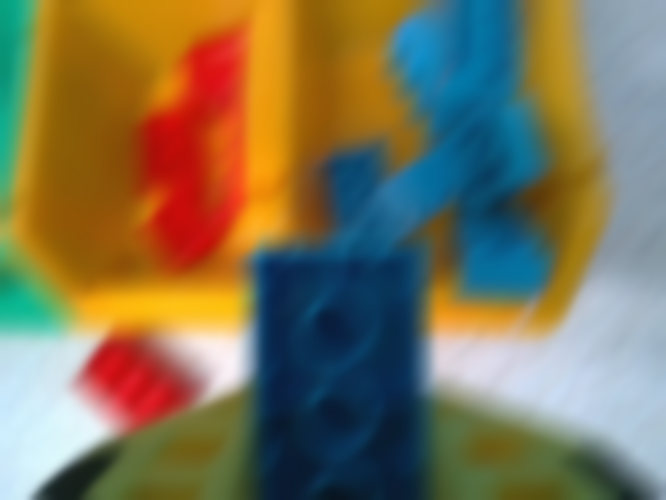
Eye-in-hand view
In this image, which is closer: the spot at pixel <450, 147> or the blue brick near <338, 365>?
The blue brick near <338, 365>
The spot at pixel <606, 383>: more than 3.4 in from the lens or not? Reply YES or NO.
YES
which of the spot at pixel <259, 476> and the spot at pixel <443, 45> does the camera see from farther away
The spot at pixel <443, 45>
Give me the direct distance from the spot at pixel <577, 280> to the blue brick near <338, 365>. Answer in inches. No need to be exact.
5 in
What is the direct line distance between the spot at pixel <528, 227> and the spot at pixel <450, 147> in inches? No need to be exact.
2 in
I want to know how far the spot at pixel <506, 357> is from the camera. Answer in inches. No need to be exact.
8 in
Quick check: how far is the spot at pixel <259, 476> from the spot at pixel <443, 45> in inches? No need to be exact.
7 in
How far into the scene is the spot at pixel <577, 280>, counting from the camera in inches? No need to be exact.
6 in
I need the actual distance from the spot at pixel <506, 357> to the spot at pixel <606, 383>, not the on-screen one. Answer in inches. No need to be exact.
2 in
